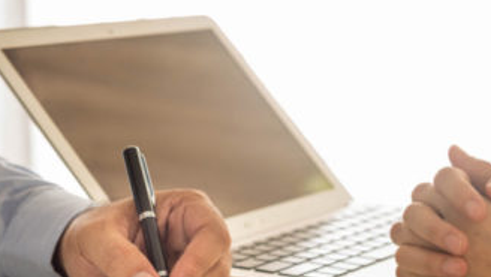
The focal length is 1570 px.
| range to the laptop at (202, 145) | 1.28m |
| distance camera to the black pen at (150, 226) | 1.01m |
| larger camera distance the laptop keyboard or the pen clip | the laptop keyboard |
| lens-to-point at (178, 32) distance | 1.34m |
